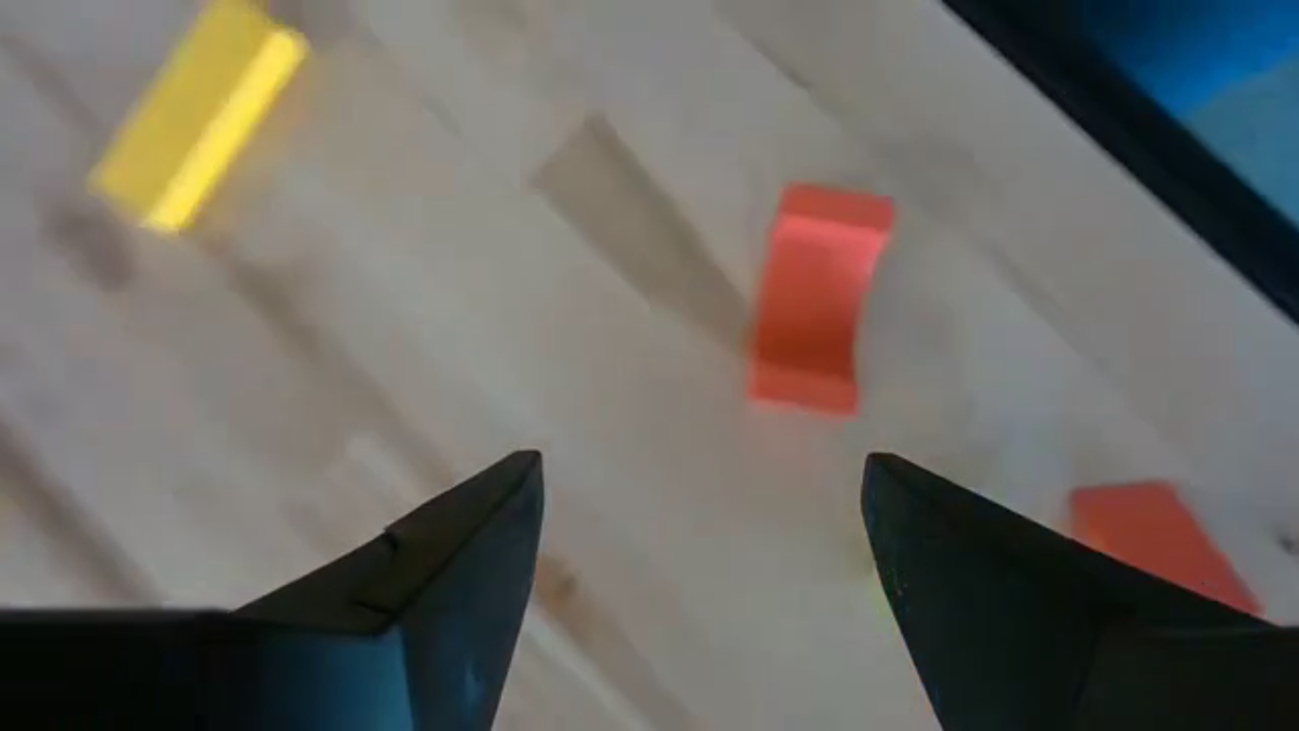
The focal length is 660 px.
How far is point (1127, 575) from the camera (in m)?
0.068
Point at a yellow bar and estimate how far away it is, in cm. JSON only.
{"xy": [199, 112], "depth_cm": 20.5}
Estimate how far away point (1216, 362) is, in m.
0.203
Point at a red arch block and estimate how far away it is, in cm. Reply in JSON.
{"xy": [818, 297], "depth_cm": 19.7}
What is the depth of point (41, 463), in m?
0.220
